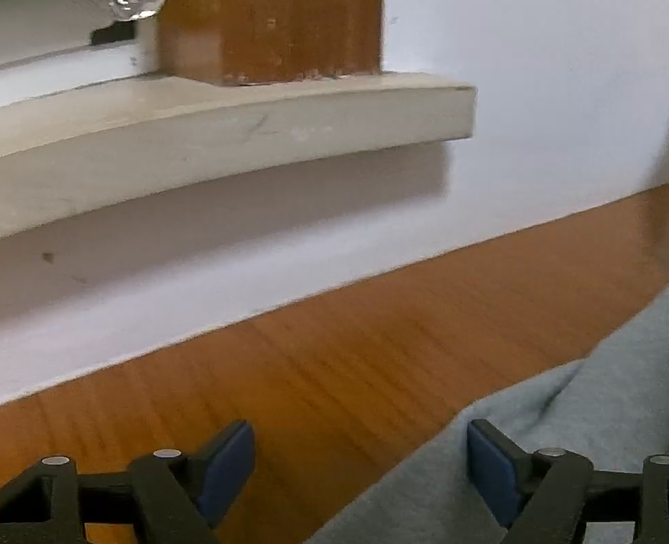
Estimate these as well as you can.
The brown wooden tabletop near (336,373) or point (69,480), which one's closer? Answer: Point (69,480).
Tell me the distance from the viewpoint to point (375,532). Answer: About 12.4 cm.
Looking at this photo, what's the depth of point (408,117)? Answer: About 21.1 cm.
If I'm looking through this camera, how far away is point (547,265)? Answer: About 30.9 cm.
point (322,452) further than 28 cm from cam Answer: No.
